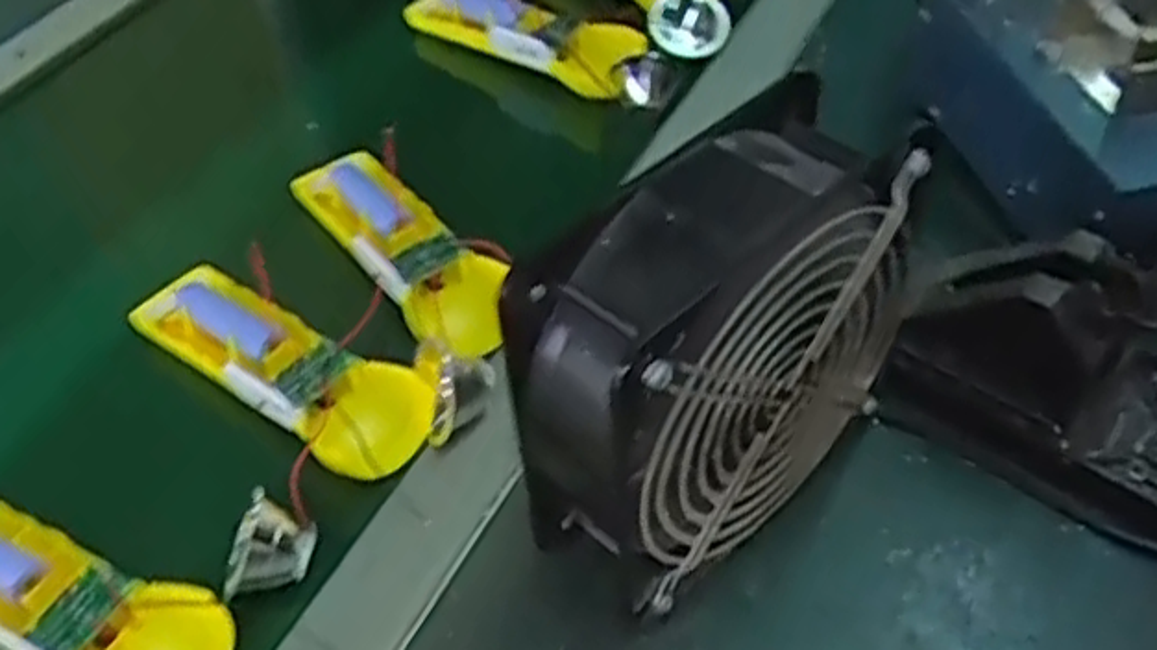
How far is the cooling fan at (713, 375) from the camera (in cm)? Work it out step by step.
Opposite edges: (533, 534), (926, 143)
Real size ≈ 18.6 cm
Size in pixels = √((926 − 533)² + (534 − 143)²) = 554 px
Focal length ≈ 1090 px
Distance = focal length × real size / size in pixels = 1090 × 18.6 / 554 = 36.6 cm
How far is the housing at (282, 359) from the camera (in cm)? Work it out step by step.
Opposite edges: (129, 314), (430, 433)
Real size ≈ 13.8 cm
Size in pixels = √((430 − 129)² + (433 − 314)²) = 324 px
Distance = focal length × real size / size in pixels = 1090 × 13.8 / 324 = 46.4 cm
